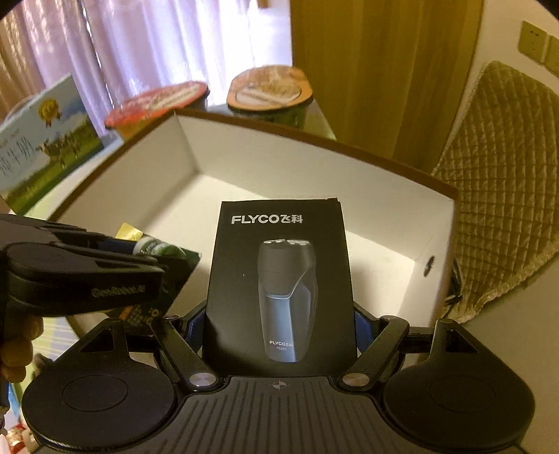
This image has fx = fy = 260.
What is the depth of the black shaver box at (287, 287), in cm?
12.1
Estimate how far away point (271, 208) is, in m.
0.137
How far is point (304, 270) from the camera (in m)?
0.117
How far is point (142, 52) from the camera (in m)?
0.890
